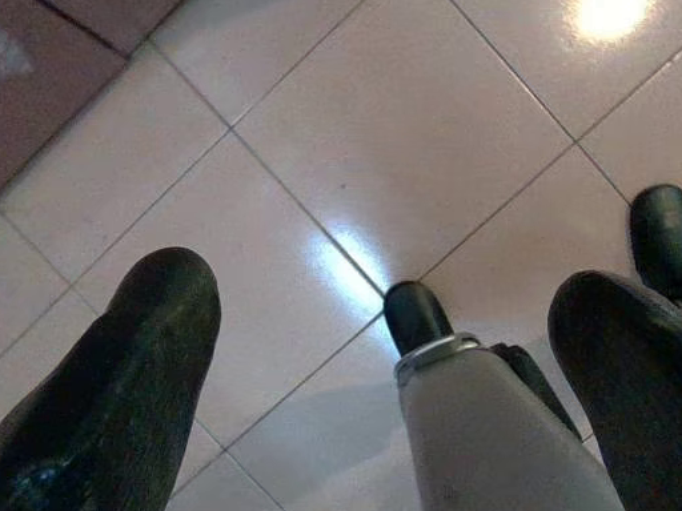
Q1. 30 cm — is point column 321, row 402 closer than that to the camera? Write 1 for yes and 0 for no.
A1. 0

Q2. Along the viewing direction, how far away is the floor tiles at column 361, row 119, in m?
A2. It's roughly 0.627 m from the lens.

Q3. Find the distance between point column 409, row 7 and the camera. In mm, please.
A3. Point column 409, row 7 sits about 607 mm away.

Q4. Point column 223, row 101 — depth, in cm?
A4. The camera is 63.8 cm from point column 223, row 101.

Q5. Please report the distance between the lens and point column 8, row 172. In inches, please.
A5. Looks like 25.3 in.

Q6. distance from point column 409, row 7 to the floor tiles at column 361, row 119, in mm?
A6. Best guess: 135 mm.

